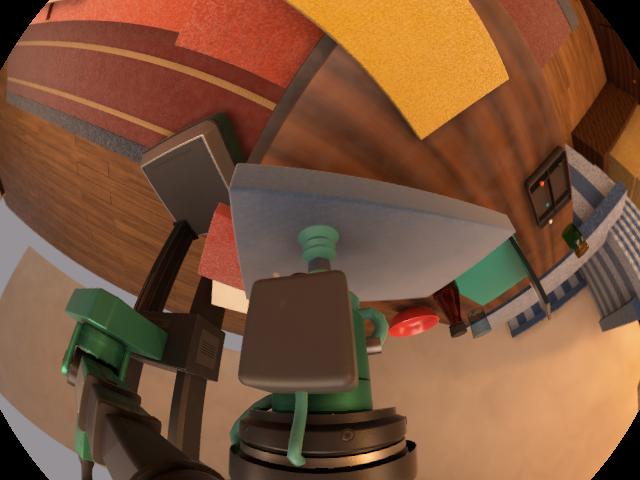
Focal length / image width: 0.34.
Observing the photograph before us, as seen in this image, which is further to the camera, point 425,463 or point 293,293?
point 425,463

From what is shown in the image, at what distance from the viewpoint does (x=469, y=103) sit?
177 millimetres

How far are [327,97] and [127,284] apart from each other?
10.307ft

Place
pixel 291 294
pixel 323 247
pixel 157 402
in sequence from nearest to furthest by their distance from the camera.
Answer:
pixel 291 294 < pixel 323 247 < pixel 157 402

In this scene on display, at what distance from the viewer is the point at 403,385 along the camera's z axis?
6.689ft

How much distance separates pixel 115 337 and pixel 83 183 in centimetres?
167.8

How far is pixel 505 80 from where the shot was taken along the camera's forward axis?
0.143 metres

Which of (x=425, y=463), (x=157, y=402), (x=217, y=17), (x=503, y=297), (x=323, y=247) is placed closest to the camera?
(x=323, y=247)

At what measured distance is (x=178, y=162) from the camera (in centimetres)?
74.7

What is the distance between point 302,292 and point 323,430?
0.041m

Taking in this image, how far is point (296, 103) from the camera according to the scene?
20.4cm

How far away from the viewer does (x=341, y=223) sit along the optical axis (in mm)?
123

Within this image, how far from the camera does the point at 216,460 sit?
1.949m

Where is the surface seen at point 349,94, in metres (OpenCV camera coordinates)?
(0.032, -0.156, 0.197)

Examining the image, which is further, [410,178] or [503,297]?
[503,297]

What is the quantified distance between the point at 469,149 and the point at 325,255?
267 mm

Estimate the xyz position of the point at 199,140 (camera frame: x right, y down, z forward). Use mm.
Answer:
(-464, -383, 691)

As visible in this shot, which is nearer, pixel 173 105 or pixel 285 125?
pixel 285 125

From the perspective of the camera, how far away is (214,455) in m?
2.001

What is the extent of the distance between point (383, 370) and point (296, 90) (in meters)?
2.992

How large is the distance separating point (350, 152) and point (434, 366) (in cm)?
247.5

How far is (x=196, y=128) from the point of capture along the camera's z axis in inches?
27.30

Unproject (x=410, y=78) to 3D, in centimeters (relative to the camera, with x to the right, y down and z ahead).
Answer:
(9.3, -16.6, 16.8)
